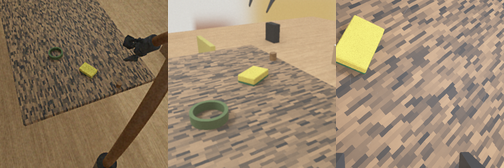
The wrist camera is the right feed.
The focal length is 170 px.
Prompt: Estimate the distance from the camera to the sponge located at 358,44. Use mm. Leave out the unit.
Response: 291

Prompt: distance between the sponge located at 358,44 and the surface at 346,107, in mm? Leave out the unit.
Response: 112

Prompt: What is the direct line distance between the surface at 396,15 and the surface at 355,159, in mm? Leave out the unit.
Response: 308

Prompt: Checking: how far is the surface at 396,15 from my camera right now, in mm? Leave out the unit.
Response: 379

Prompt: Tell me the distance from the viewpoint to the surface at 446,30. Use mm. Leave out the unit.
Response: 423

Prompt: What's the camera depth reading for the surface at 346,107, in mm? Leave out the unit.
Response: 275

